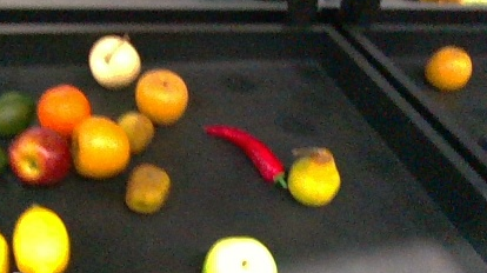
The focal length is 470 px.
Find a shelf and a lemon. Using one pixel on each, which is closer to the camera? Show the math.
Shelf: at (391, 217), depth ~ 69.1 cm
Lemon: at (41, 242), depth ~ 52.2 cm
Compare the depths: 52.2 < 69.1
Closer to the camera: lemon
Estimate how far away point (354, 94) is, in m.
0.915
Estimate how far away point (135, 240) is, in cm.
60.2
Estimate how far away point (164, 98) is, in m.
0.760
